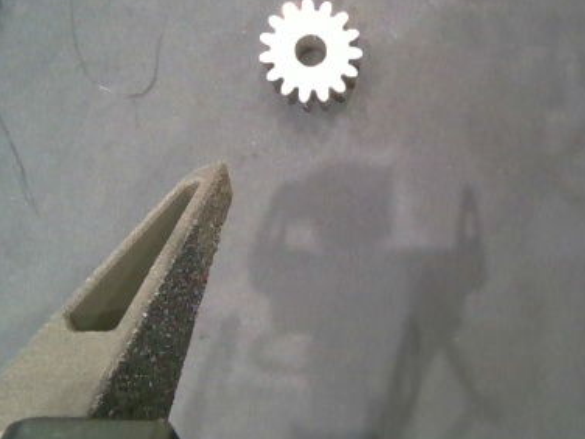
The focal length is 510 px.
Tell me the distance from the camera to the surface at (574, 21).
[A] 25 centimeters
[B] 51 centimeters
A

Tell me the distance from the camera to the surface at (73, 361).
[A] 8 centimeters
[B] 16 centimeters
A

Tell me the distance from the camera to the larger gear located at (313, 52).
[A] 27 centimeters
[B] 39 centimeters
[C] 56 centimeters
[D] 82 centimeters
A

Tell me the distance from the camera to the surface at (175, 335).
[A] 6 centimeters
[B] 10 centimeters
B

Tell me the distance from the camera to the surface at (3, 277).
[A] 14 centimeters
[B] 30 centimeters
B

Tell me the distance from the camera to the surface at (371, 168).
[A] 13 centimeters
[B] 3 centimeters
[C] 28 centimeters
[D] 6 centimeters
C

